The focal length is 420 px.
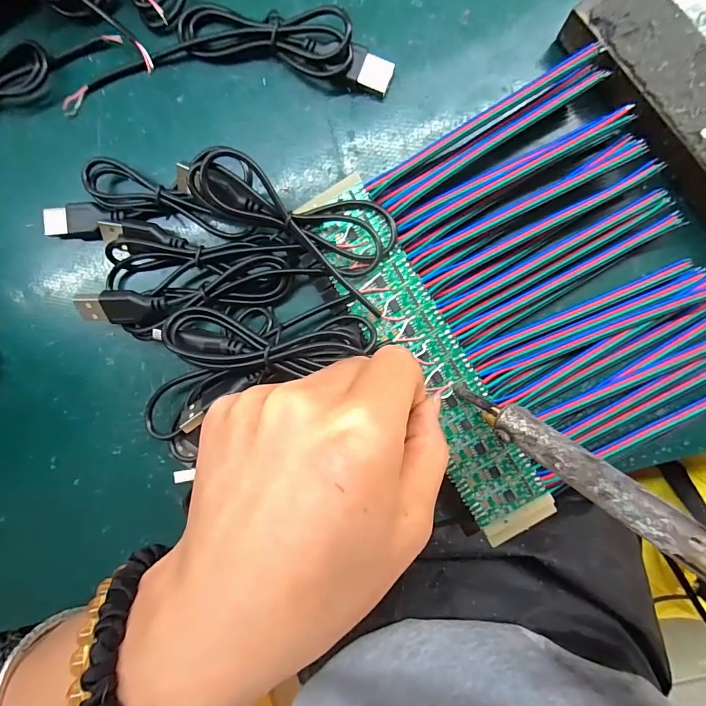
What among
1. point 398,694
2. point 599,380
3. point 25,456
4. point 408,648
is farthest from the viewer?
point 408,648

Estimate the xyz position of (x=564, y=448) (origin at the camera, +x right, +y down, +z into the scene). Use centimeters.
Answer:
(7.2, 3.2, 14.2)

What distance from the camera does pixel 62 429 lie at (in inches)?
8.08

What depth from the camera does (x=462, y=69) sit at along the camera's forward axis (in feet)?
0.587

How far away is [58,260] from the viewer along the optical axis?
0.200 metres

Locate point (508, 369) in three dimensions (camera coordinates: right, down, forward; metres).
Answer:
(0.068, 0.007, 0.183)

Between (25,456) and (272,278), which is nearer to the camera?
(272,278)

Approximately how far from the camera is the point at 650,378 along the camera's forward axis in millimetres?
179

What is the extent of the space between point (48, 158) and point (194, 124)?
7.3 cm

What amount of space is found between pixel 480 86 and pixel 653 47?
0.061m

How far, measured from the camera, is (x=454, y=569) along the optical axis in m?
0.303

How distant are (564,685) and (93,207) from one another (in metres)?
0.336

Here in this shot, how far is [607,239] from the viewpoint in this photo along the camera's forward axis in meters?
0.173

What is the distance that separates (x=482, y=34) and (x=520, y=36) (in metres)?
0.016

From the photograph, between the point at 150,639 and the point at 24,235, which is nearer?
the point at 150,639

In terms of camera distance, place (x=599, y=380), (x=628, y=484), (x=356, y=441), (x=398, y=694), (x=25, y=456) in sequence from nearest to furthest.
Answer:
(x=356, y=441), (x=628, y=484), (x=599, y=380), (x=25, y=456), (x=398, y=694)

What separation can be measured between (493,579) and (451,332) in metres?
0.214

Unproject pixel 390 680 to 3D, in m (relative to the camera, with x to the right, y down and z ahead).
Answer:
(0.023, 0.198, 0.252)

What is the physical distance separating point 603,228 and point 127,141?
0.699 ft

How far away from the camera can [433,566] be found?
30.8 cm

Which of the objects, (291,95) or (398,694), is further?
(398,694)

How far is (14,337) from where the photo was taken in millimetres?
204

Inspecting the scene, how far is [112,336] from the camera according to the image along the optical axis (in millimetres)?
199
